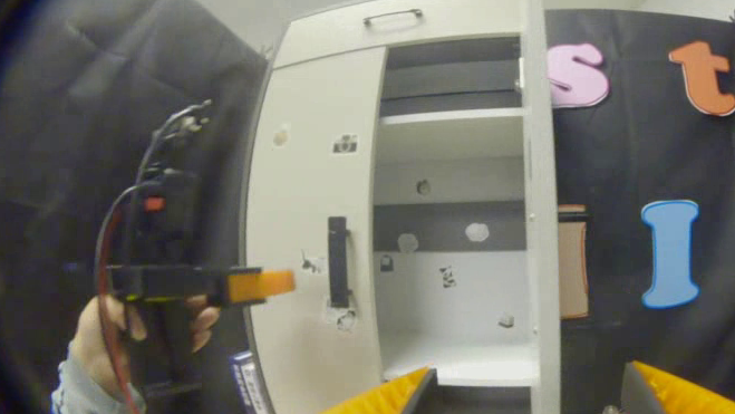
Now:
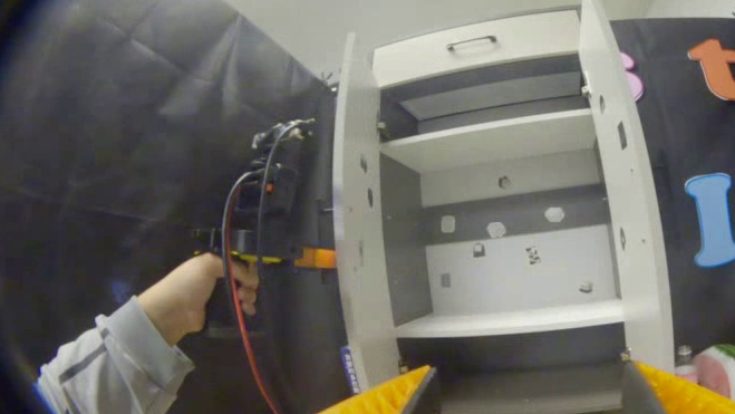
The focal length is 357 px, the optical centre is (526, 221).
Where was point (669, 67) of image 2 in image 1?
[645, 69]
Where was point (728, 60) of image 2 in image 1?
[716, 68]
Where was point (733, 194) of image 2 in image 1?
[698, 226]
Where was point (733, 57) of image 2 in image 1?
[722, 65]
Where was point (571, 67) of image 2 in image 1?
[506, 55]
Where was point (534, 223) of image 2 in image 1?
[453, 240]
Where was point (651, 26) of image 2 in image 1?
[631, 19]
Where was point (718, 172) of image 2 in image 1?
[685, 199]
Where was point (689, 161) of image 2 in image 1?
[652, 182]
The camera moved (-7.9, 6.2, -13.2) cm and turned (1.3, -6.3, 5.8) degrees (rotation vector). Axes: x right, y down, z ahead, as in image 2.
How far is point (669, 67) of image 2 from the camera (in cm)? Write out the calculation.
Match in image 1: (645, 69)
Lens distortion: too large to triangulate
Estimated depth ≈ 86.4 cm
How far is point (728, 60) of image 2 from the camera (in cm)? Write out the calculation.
Match in image 1: (716, 68)
Lens distortion: too large to triangulate
Estimated depth ≈ 80.2 cm
